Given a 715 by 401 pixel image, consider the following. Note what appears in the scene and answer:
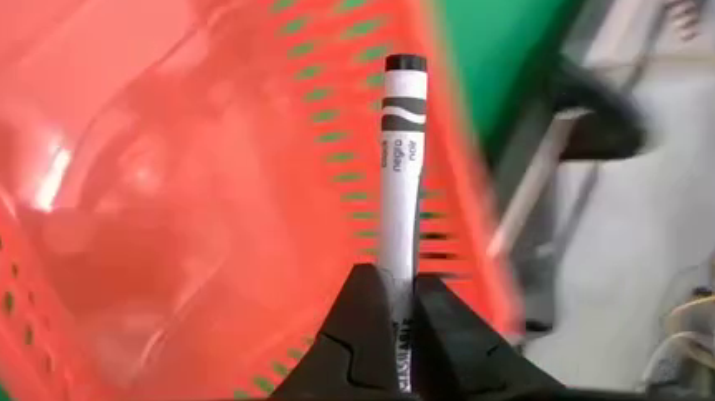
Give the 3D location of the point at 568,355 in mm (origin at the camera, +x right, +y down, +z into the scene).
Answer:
(736, 543, 1889)

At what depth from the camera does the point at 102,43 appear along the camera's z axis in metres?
0.146

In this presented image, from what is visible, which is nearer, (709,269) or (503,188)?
(503,188)

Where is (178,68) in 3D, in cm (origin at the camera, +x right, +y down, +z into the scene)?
(-5.3, -3.9, 15.8)

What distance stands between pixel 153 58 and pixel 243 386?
10.6 centimetres

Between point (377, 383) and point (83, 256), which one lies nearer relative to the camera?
point (377, 383)

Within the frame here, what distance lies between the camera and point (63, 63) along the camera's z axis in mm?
141

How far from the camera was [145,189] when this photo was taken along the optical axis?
0.154 m

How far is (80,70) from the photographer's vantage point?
0.469 ft

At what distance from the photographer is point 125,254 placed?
0.495 ft

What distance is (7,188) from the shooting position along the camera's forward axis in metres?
0.133

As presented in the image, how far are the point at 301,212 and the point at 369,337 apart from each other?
114mm

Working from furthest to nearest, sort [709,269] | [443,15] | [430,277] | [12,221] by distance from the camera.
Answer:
[709,269], [443,15], [12,221], [430,277]

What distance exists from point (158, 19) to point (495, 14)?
163 millimetres

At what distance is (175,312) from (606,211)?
6.804 feet

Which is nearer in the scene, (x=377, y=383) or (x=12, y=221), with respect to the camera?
(x=377, y=383)

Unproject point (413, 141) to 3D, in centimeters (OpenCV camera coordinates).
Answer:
(1.1, -1.2, 11.0)

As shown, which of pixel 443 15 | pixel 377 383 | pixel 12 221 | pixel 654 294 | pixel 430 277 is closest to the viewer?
pixel 377 383

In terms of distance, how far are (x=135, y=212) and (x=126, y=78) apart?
0.038 m

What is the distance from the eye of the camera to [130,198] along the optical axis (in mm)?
151

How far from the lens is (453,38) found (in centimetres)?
24.0

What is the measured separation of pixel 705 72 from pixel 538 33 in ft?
8.802

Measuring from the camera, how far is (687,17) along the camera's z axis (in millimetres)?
2316
